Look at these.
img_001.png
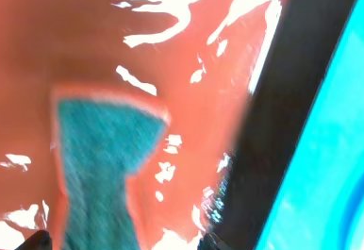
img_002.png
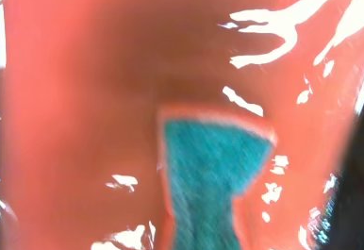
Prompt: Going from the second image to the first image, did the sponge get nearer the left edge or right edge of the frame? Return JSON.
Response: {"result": "left edge"}

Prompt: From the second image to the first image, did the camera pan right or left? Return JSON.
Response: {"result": "right"}

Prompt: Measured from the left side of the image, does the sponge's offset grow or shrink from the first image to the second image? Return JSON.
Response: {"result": "grow"}

